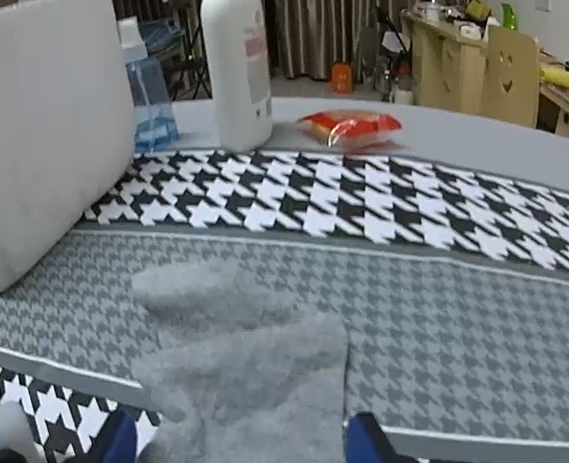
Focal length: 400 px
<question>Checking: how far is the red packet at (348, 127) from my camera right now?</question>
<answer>From where the picture was taken, the red packet at (348, 127) is about 32.1cm away.</answer>
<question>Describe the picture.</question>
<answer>A grey cloth lies on a table with a houndstooth pattern, with bottles, a shiny packet and a large white object further back, and a cluttered room behind.</answer>
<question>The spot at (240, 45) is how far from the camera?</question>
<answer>Seen from the camera, the spot at (240, 45) lies at a depth of 28.5cm.</answer>
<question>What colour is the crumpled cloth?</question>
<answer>The crumpled cloth is grey.</answer>
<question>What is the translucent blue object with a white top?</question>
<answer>A plastic bottle.</answer>
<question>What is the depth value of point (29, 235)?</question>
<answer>Looking through the camera, point (29, 235) is about 21.4cm away.</answer>
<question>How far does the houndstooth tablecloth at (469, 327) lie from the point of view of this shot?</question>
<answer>The estimated depth of the houndstooth tablecloth at (469, 327) from the camera is 17.0cm.</answer>
